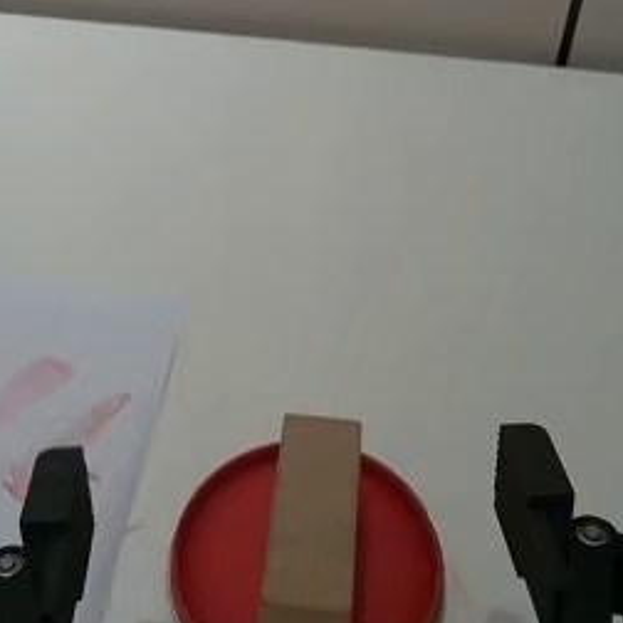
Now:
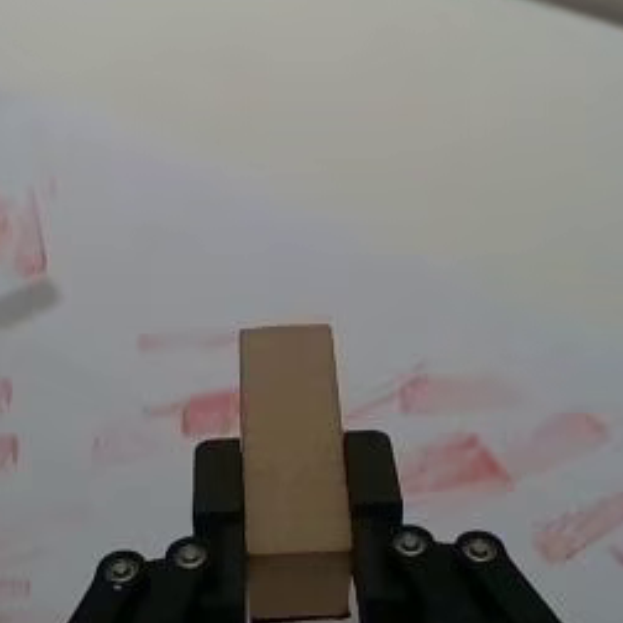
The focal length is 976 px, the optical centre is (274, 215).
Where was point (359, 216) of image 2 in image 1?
out of view
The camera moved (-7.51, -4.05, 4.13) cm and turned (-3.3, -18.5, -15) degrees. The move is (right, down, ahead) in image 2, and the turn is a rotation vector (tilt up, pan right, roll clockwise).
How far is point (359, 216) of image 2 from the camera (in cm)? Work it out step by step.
Match in image 1: out of view, so can't triangulate
Depth by eye ≈ 34.7 cm
